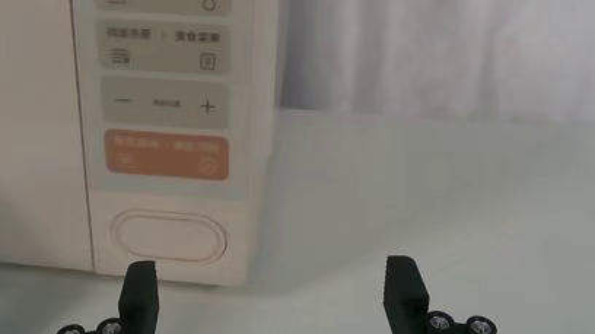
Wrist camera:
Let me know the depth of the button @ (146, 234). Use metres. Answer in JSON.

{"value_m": 0.288}

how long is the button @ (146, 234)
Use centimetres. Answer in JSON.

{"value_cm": 5.8}

